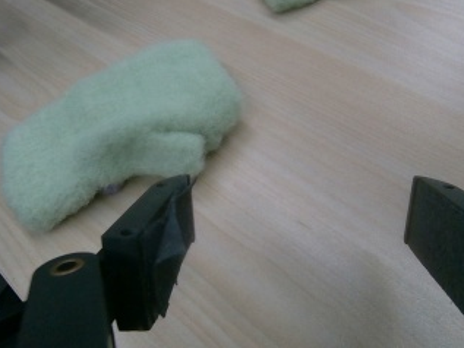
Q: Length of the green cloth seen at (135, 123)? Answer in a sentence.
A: The longest side of the green cloth seen at (135, 123) is approximately 0.114 m.
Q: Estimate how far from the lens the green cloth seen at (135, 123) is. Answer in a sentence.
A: The green cloth seen at (135, 123) is at a depth of 0.138 m.
